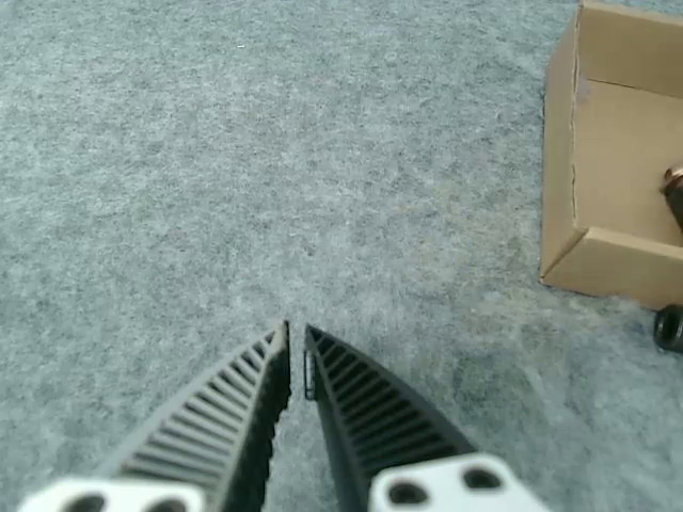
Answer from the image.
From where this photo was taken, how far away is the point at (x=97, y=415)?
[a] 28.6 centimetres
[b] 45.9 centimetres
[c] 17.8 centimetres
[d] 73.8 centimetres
c
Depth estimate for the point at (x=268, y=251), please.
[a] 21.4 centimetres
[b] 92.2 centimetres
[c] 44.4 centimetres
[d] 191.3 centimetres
a
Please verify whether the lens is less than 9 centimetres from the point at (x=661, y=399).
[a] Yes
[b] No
b
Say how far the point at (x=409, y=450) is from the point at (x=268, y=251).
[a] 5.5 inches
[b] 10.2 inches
a
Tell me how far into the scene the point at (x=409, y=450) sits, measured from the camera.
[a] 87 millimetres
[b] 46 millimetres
a
